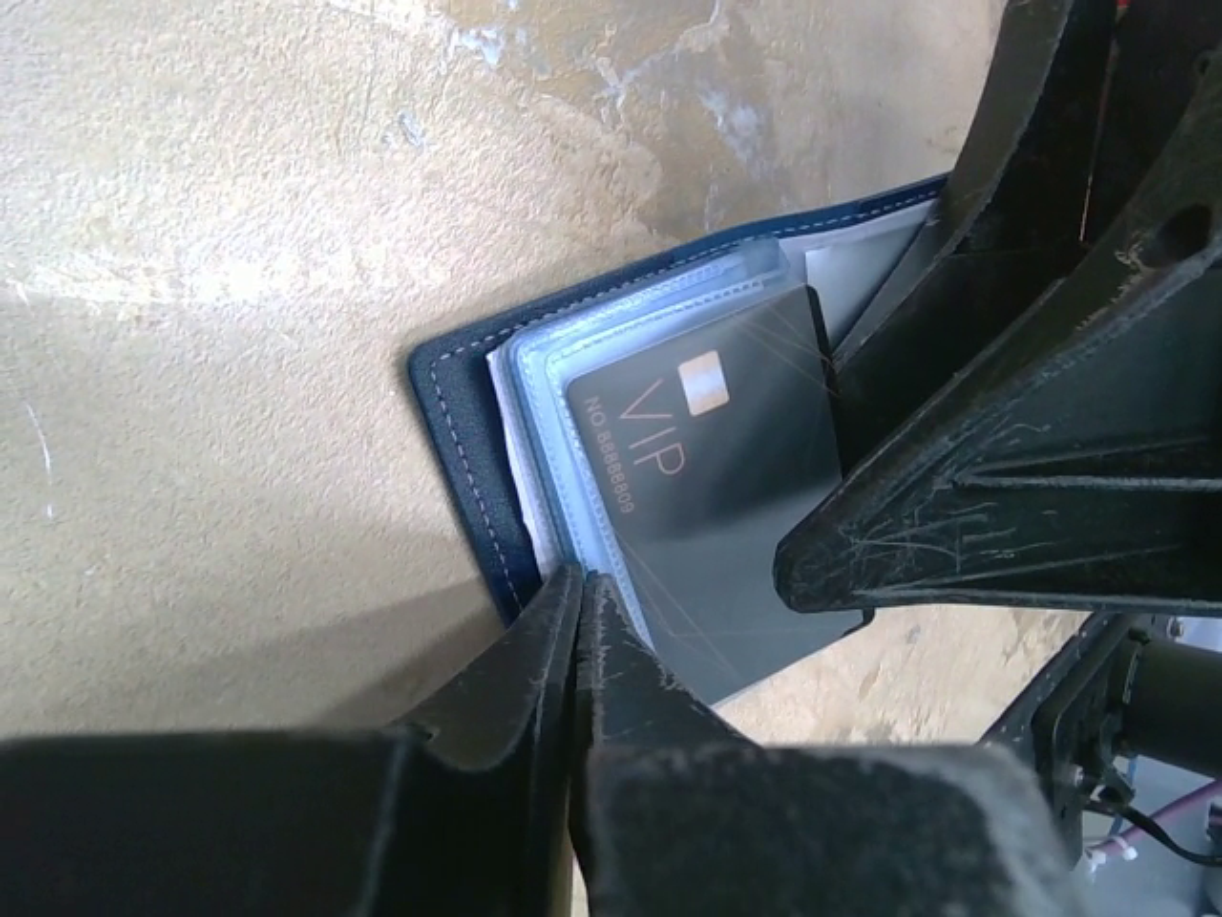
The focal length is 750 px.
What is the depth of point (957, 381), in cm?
12.2
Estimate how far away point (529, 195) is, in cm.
14.2
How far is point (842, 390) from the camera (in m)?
0.155
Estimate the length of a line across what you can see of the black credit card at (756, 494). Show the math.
Actual size: about 5.1 cm
Opposite edges: (619, 543), (837, 466)
Size in pixels = sqrt((837 - 619)^2 + (543 - 466)^2) = 231 px
